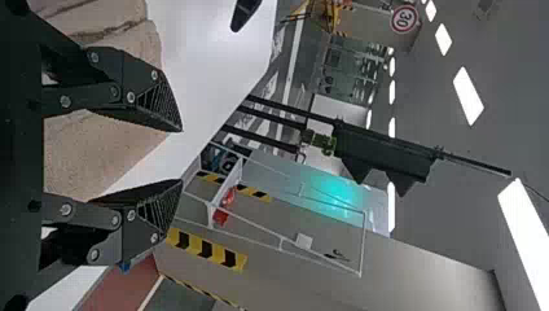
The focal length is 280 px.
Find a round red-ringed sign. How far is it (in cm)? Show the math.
Position in the image: (405, 18)
Opposite edges: (391, 19), (417, 19)
Apparent size = 417 - 391 = 26 px
Physical size: about 52.6 cm
Depth = focal length * physical size / apparent size = 280 * 52.6 / 26 = 566.5 cm
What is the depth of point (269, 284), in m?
2.04
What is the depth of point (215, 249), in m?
2.06
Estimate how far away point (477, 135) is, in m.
3.11
